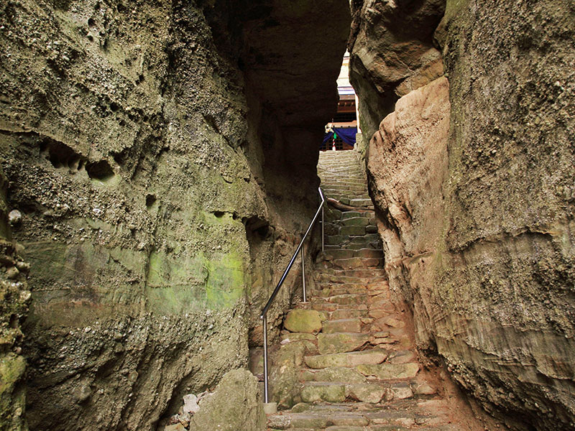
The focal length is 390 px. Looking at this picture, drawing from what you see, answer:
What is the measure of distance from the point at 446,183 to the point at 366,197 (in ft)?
20.5

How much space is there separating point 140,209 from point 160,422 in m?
1.52

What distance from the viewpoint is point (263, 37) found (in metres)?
4.61

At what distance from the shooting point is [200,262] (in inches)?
131

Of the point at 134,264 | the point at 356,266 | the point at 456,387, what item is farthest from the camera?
the point at 356,266

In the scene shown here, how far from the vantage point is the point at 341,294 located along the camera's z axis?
567 centimetres

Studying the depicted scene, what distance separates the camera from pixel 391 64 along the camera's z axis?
494 centimetres

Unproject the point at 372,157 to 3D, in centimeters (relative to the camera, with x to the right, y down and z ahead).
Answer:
(113, -78, 526)

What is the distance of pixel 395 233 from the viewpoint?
4973 mm

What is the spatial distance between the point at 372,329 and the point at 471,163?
2.58 metres

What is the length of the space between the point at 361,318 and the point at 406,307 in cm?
56

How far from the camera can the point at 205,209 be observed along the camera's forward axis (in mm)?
3548

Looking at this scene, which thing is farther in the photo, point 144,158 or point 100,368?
point 144,158

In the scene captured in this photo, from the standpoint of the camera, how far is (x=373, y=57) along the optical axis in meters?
5.17

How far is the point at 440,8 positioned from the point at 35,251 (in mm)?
4488

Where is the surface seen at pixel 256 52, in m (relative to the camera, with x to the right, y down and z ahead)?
(-0.40, -2.03, 4.80)

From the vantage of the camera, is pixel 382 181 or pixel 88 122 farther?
pixel 382 181

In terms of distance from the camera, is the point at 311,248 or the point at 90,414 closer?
the point at 90,414

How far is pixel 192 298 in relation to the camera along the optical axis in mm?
3115

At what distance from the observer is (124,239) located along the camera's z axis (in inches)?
98.5

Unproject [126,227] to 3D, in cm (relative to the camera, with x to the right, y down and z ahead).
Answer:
(-108, 8, 253)

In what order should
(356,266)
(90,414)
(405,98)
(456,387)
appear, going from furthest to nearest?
(356,266) → (405,98) → (456,387) → (90,414)

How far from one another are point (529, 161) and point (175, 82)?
2752 mm
